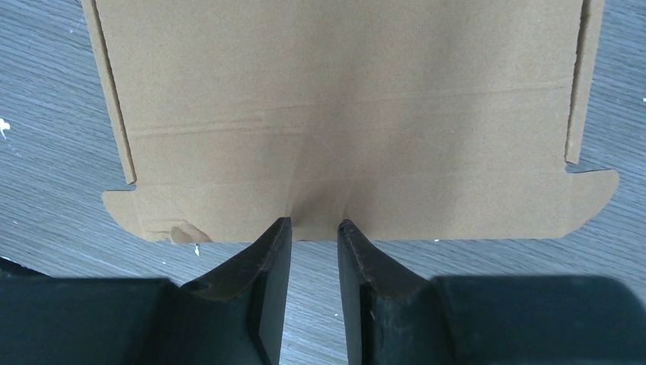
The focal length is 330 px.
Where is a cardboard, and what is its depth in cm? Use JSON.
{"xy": [382, 113], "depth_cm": 14.6}
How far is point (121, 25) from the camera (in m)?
0.145
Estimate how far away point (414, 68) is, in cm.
13.9
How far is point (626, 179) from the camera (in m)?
0.159
